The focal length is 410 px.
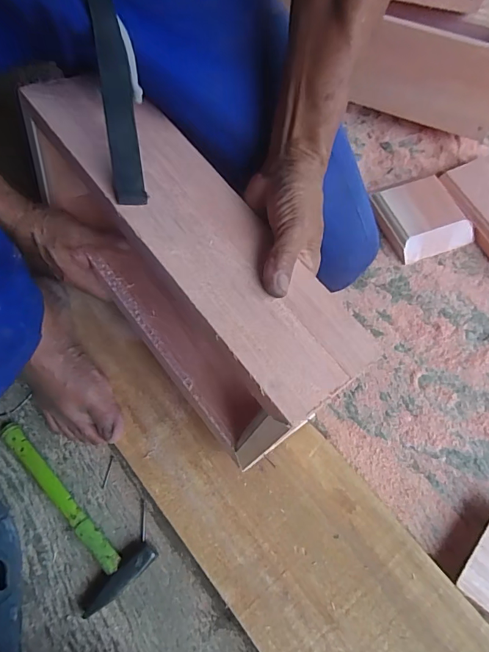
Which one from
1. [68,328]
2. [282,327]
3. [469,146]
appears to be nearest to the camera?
[282,327]

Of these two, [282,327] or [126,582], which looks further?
[126,582]

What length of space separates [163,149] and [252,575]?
1.406ft

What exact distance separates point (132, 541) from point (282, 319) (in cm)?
31.2

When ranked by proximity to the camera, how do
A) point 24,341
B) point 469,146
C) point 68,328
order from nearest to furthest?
point 24,341
point 68,328
point 469,146

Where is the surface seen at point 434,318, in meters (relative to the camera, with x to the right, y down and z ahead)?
(0.253, -0.008, 0.560)

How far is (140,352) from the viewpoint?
0.506 meters

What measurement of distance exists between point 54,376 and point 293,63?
0.378 meters

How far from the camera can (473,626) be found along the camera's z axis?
0.382 m

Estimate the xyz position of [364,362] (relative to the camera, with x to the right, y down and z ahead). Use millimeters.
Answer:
(96, 31, 334)

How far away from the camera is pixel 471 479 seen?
475mm

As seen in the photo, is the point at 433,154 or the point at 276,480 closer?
the point at 276,480

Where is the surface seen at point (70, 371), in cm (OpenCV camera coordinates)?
(-19.3, 5.2, 44.8)

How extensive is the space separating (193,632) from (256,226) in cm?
41.5

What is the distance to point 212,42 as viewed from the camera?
0.391 m

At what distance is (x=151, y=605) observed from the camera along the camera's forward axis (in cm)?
41.6

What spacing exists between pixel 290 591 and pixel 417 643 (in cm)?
12.6

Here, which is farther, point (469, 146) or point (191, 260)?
point (469, 146)

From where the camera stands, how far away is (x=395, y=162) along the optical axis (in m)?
0.684

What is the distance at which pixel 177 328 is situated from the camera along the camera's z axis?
43.5 centimetres

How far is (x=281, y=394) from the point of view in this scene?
0.977 ft

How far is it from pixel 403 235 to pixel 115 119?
0.413m

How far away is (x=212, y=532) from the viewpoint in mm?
418
